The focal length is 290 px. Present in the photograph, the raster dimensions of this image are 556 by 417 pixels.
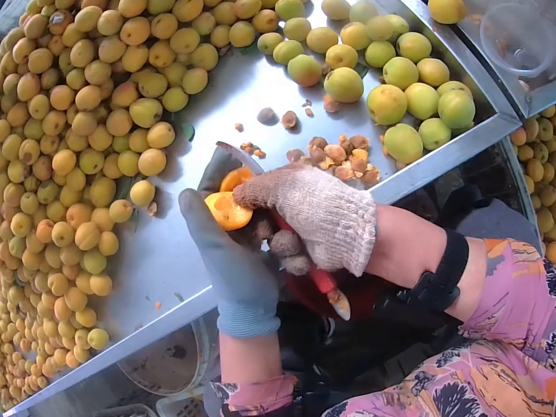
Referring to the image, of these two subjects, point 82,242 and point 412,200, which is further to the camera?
point 412,200

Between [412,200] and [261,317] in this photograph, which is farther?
[412,200]

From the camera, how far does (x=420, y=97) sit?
0.951ft

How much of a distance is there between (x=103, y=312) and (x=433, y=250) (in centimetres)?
53.7

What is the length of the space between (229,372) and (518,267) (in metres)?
0.278

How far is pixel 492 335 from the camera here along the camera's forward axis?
7.31 inches

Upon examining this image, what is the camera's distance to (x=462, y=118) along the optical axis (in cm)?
26.2

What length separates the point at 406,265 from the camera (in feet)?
0.658

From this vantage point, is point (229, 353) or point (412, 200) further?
point (412, 200)

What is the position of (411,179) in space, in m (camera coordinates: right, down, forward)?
(0.135, -0.033, 0.275)

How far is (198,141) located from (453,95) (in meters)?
0.334

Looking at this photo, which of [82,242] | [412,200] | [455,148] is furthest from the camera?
[412,200]

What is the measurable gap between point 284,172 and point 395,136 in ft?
0.525

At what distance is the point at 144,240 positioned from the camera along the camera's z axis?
0.421 m

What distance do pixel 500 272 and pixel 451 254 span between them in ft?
0.155

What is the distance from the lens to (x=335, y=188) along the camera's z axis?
0.685 feet

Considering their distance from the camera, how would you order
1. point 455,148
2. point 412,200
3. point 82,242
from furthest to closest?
point 412,200
point 82,242
point 455,148

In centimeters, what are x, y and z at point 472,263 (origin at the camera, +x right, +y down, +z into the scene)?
(14.8, 3.8, 18.4)

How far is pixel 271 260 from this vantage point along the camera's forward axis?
278mm

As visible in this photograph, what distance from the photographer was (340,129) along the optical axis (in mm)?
359

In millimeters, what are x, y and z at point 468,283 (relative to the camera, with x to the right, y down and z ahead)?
(144, 54, 180)

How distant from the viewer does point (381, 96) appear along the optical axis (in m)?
0.293

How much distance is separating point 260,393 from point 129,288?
307 millimetres
